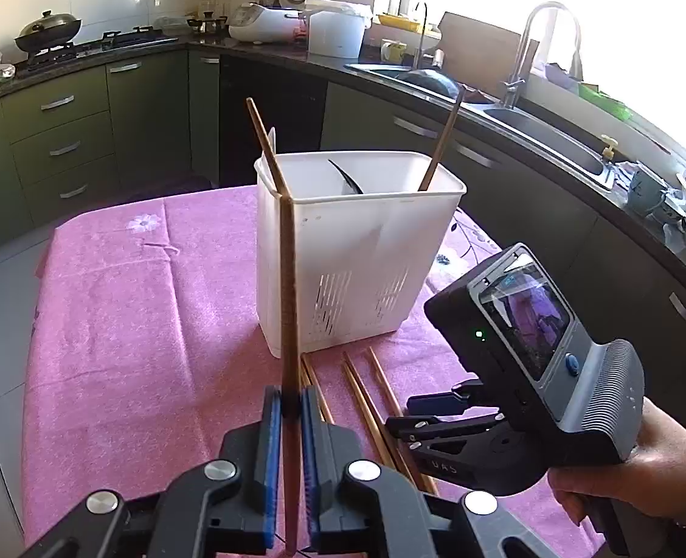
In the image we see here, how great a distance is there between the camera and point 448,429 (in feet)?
0.687

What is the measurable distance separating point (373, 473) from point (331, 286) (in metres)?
0.195

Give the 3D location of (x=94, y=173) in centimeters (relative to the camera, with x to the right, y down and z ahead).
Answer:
(-111.6, -51.6, 139.6)

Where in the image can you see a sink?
[536,122]

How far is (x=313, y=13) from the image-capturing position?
3.512ft

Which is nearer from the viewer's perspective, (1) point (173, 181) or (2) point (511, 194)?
(2) point (511, 194)

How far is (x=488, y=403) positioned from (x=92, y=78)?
1697mm

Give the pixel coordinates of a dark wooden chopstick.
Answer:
(286, 249)

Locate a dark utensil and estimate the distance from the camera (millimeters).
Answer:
(347, 179), 272 millimeters

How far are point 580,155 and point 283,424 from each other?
1197 mm

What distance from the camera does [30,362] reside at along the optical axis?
243 millimetres

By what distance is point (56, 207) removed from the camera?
4.350 feet

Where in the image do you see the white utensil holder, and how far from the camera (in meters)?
(353, 255), 0.253 meters

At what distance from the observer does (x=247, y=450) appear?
85 mm

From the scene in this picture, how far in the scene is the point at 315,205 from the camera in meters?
0.208

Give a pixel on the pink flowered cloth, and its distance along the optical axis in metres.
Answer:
(146,334), 0.299 metres

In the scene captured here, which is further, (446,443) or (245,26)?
(245,26)

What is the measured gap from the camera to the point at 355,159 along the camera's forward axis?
0.272 metres

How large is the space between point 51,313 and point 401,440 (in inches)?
13.78

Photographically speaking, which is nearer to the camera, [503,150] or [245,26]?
[503,150]

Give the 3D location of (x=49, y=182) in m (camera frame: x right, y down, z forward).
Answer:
(-1.260, -0.459, 1.232)

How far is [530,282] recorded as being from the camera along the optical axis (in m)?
0.187
